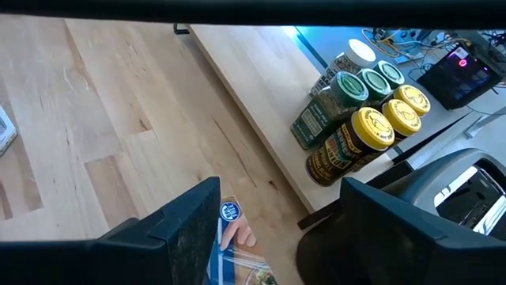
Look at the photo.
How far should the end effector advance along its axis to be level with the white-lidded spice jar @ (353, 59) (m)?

0.27 m

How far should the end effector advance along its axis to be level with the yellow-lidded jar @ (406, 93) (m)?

0.24 m

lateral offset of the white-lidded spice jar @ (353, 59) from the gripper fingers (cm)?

right 12 cm

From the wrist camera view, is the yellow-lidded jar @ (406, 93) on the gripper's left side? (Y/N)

N

